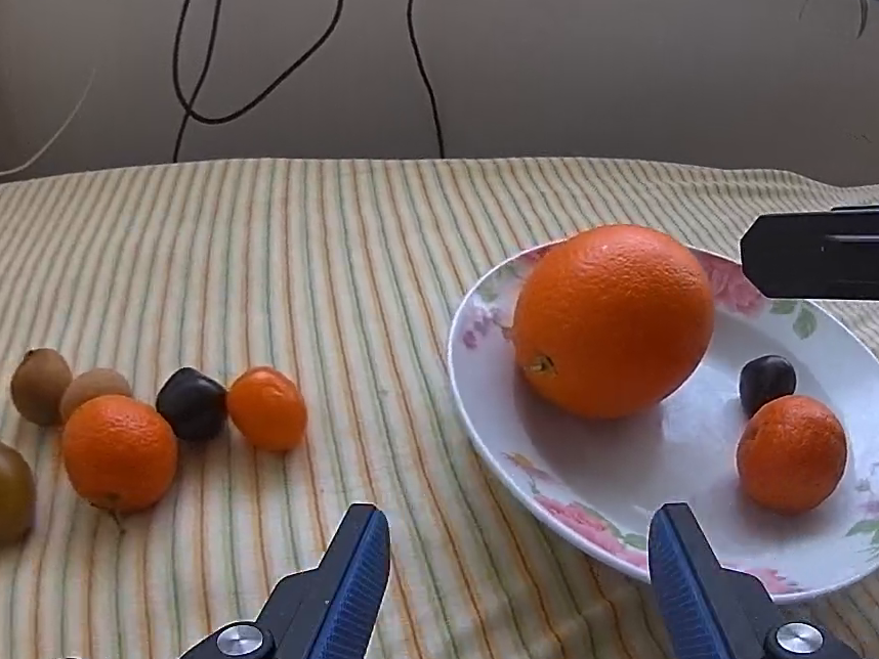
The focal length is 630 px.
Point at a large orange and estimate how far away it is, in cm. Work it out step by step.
Location: (614, 310)
Endpoints: (512, 321), (713, 321)
Span in pixels = 713 - 512 = 201 px
True span ~ 6.6 cm
Distance from the camera = focal length * true span / span in pixels = 630 * 6.6 / 201 = 20.7 cm
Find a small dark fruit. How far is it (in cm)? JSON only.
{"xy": [193, 402], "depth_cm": 18.5}
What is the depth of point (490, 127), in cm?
51.5
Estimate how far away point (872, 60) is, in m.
0.56
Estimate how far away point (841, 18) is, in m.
0.52
